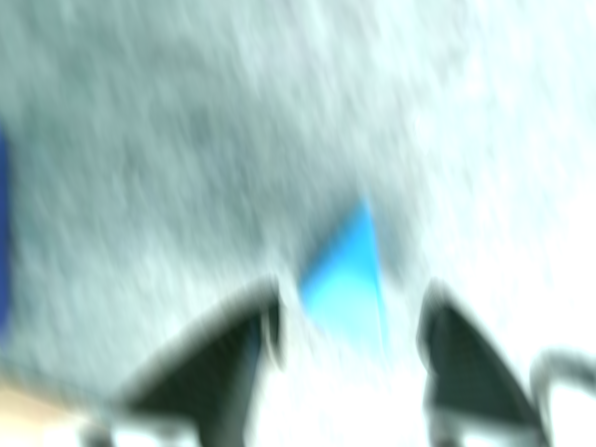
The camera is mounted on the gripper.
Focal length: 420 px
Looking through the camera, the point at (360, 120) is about 12.2 cm away.
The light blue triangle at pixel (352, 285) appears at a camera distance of 12.3 cm.
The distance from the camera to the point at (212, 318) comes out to 13.6 cm.
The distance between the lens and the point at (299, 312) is 13.6 cm.
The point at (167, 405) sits 7.9 cm from the camera.
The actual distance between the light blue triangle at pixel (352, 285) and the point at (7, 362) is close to 11.8 cm.
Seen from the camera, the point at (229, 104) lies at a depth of 12.1 cm.
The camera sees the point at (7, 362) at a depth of 14.0 cm.
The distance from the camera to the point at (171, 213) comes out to 12.8 cm.
